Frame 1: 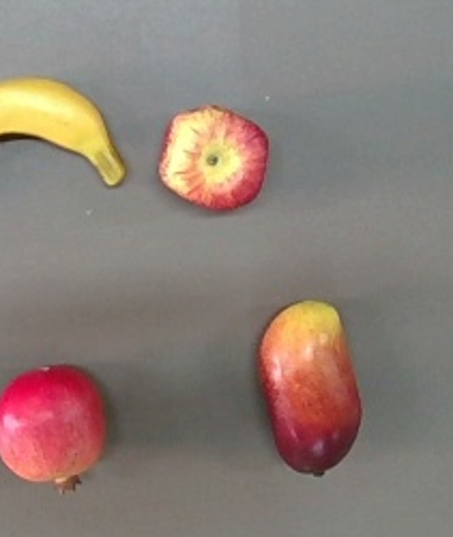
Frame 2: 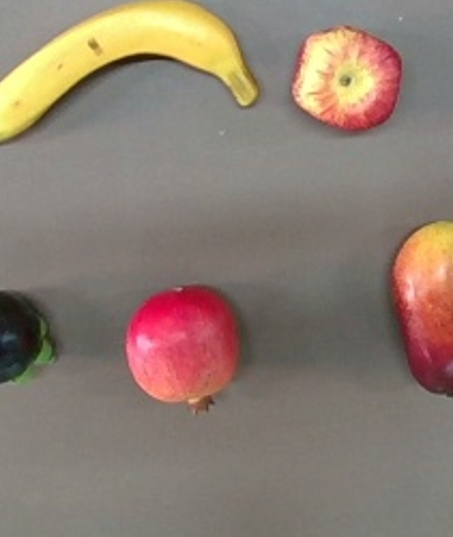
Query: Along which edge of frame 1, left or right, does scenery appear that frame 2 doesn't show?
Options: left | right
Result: right
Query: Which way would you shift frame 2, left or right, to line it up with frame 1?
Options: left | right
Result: left
